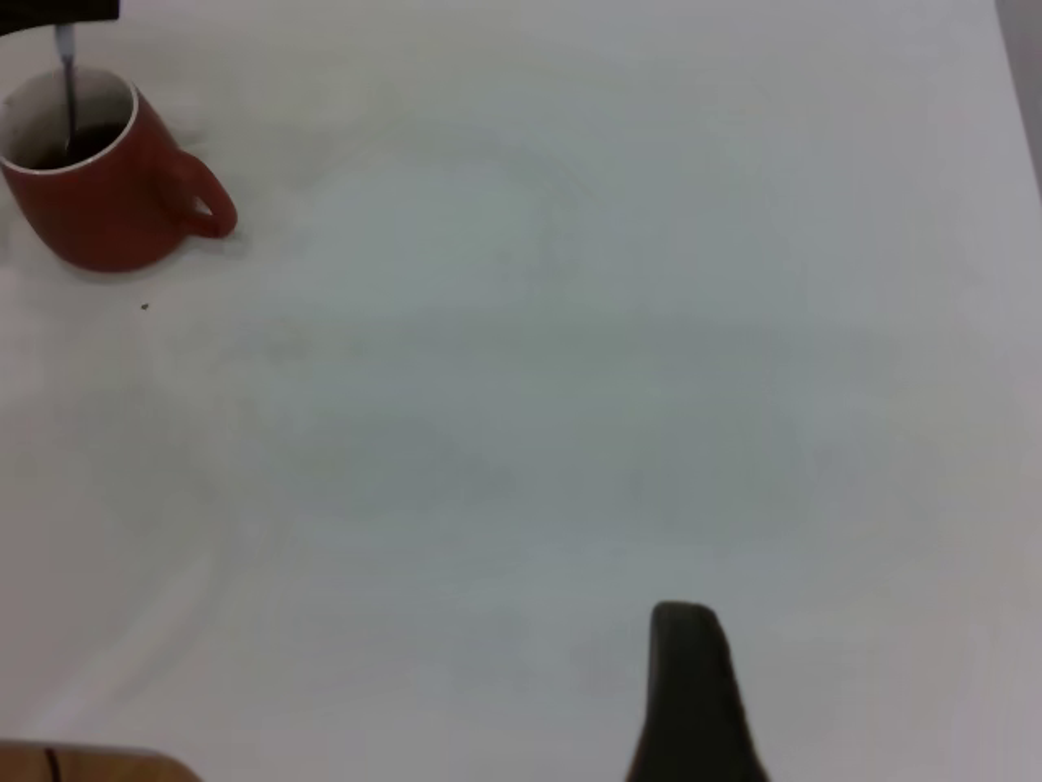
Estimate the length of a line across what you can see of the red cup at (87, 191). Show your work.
Actual size ≈ 9.7 cm
Endpoints: (39, 235), (163, 125)
Size in pixels = √((163 - 39)² + (235 - 125)²) = 166 px
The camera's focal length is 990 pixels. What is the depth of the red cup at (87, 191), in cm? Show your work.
Depth = focal length × actual size / size in pixels = 990 × 9.7 / 166 = 57.8 cm
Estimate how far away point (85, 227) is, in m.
0.550
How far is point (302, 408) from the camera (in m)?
0.542
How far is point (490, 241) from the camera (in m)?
0.592
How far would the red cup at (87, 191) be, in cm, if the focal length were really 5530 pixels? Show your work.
Depth = focal length × actual size / size in pixels = 5530 × 9.7 / 166 = 323.1 cm
